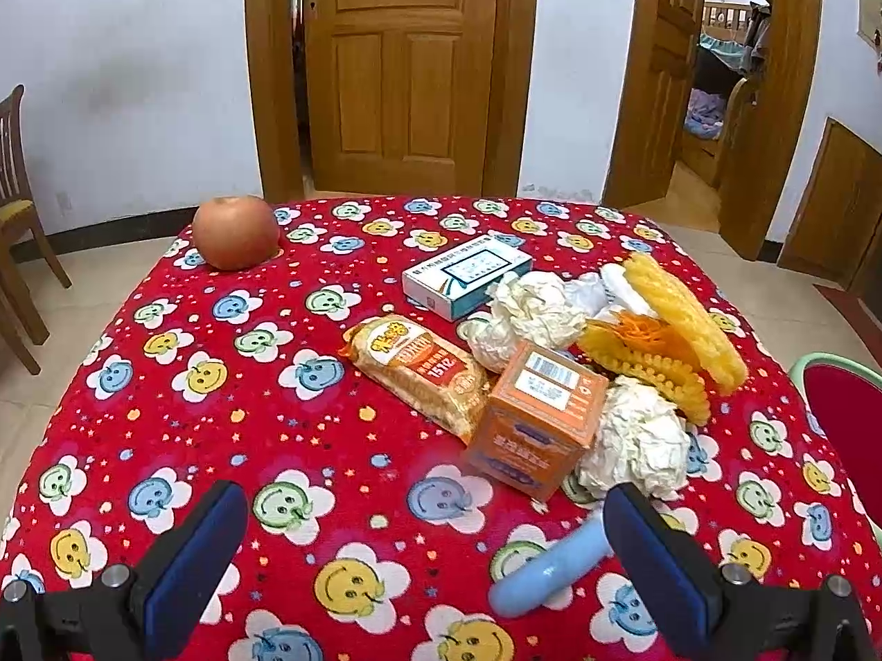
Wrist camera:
Question: relative to the camera, is the orange carton @ 542,414 farther or closer than the snack wrapper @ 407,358?
Answer: closer

Question: Robot gripper fingers open to 0.023 m: is the orange carton @ 542,414 narrow enough to fit between them?
Answer: No.

Question: Hey, can you tell me whether the orange carton @ 542,414 is closer to the camera or farther from it than the white-teal box @ 453,279?
Answer: closer

Question: From the camera's view, compared with the orange carton @ 542,414, is the snack wrapper right or left?
Answer: left

